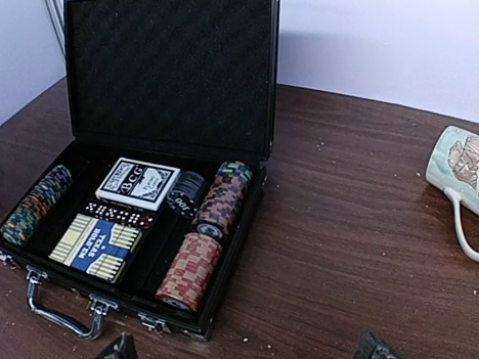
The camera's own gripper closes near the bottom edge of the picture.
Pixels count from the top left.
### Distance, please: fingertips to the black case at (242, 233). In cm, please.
24.4cm

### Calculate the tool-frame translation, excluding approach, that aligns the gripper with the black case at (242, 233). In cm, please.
left by 0.2cm / down by 10.5cm

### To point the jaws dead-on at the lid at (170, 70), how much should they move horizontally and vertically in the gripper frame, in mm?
left by 89mm / up by 36mm

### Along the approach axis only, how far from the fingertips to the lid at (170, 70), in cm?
35.7cm

